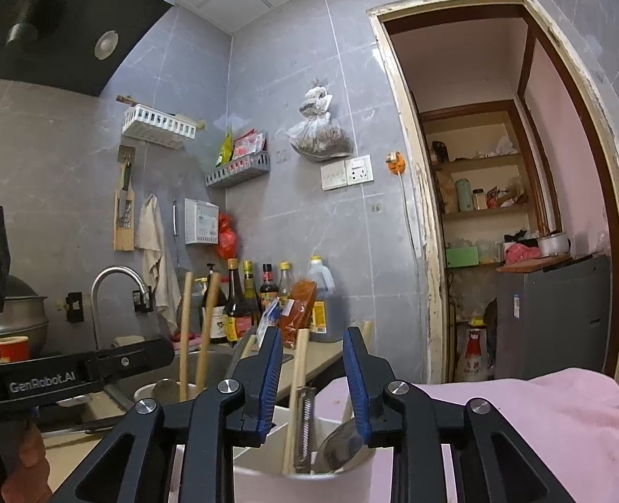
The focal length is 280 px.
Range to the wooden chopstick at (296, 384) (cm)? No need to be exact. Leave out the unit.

16

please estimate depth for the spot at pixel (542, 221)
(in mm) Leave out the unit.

1371

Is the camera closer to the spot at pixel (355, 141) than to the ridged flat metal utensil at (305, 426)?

No

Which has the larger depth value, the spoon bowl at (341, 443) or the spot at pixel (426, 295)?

spot at pixel (426, 295)

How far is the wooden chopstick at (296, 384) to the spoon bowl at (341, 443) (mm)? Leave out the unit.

64

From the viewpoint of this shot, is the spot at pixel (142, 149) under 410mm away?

No

